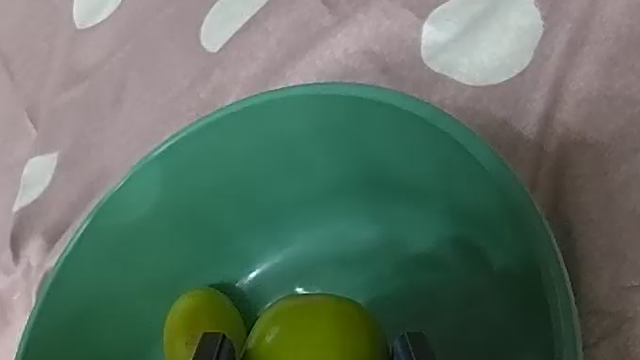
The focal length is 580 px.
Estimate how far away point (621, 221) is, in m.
0.191
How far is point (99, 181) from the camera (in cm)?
34.9
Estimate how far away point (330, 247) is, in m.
0.237
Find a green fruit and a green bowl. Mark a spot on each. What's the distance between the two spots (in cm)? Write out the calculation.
Green fruit: pixel (199, 311), depth ≈ 22.8 cm
Green bowl: pixel (360, 193), depth ≈ 21.8 cm
Difference across the image ≈ 8.0 cm
Depth difference = 22.8 - 21.8 = 1.0 cm
Straight-line distance = √(difference across the image² + depth difference²) = √(8.0² + 1.0²) = 8.1 cm
